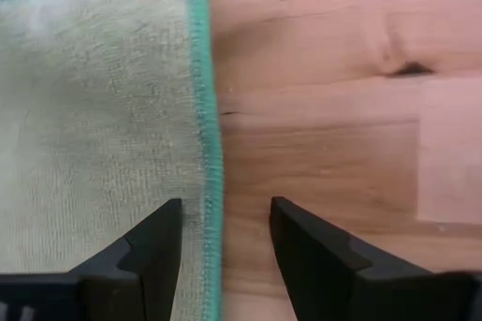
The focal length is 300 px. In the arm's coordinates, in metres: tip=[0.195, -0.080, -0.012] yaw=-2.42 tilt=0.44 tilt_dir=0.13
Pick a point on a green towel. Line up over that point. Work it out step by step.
Green towel: at (59, 134)
Going straight down, the gripper lands at: (232, 208)
Error right in the picture ~ -0.078 m
Error up in the picture ~ 0.026 m
Picture right, in the arm's axes = (cos(yaw), sin(yaw)) = (cos(-2.42), sin(-2.42)) = (-0.751, -0.661)
Picture up, in the arm's axes = (-sin(yaw), cos(yaw)) = (0.661, -0.751)
Move = error right * picture right + error up * picture up = -0.078 * (-0.751, -0.661) + 0.026 * (0.661, -0.751) = (0.076, 0.032) m
New position = tip + move = (0.195, -0.080) + (0.076, 0.032) = (0.271, -0.048) m
Length of the move = sqrt(0.076**2 + 0.032**2) = 0.082 m
Already lined up (within 0.02 m)? 0.082 >= 0.02, so no
